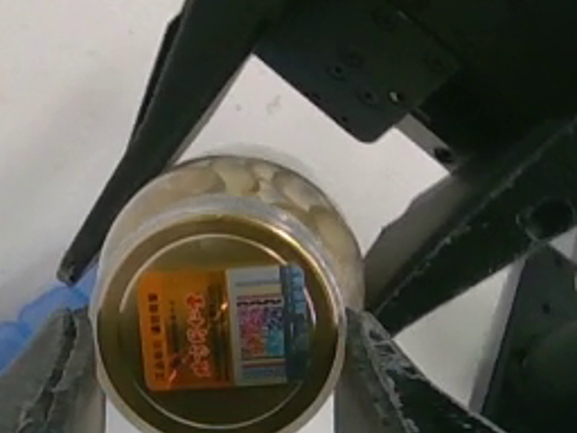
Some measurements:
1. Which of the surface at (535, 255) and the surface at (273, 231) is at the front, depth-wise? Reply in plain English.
The surface at (273, 231) is nearer the lens.
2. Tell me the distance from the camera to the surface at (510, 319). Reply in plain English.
Looks like 0.49 meters.
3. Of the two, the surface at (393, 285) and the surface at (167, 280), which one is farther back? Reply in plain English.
The surface at (393, 285), I'd say.
